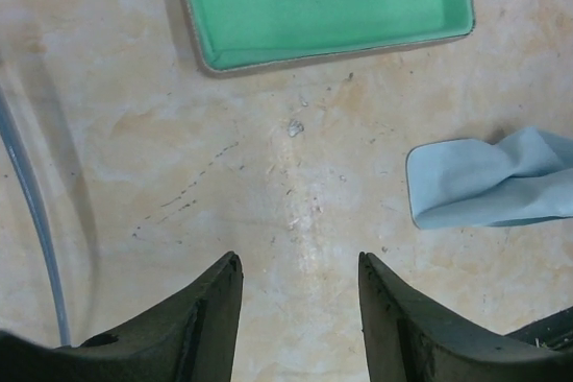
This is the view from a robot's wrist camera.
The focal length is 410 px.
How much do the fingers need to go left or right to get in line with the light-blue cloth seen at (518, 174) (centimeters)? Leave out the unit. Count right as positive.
13.8
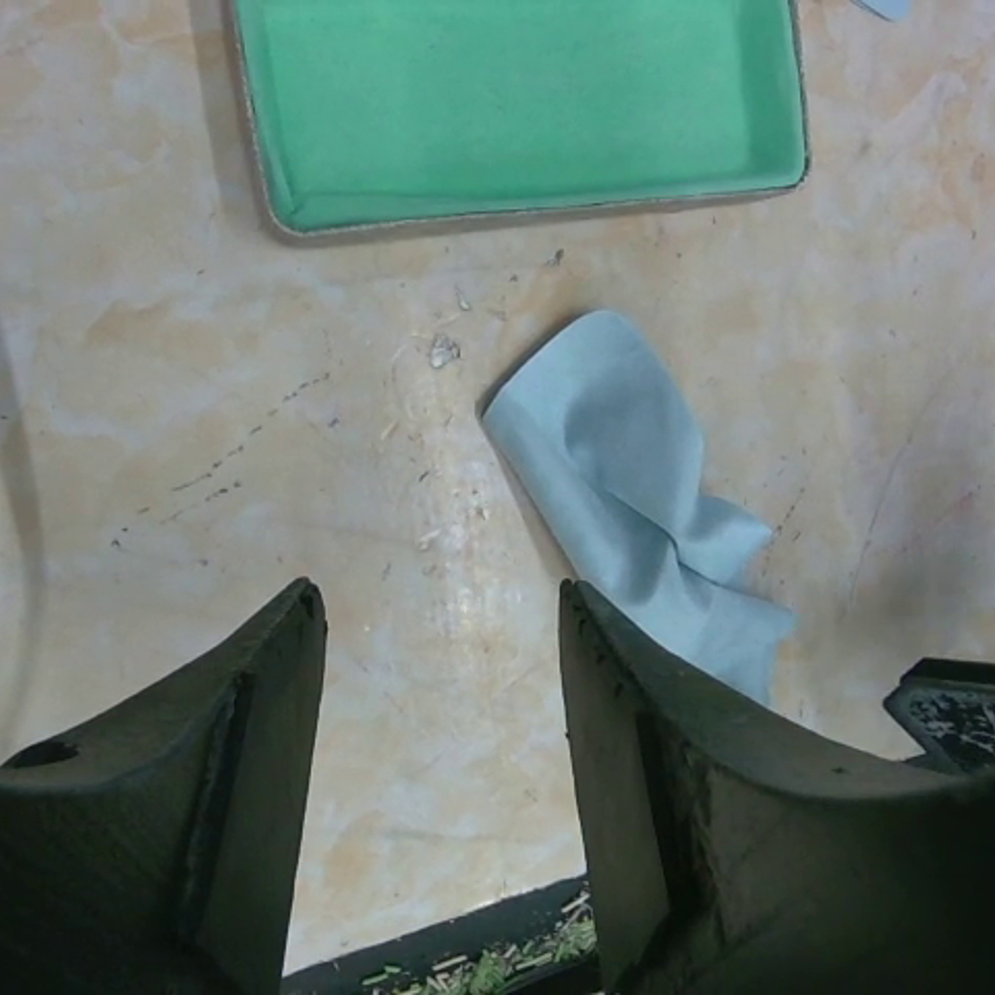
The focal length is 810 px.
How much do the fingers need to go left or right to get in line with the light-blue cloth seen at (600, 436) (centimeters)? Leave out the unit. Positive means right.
4.5
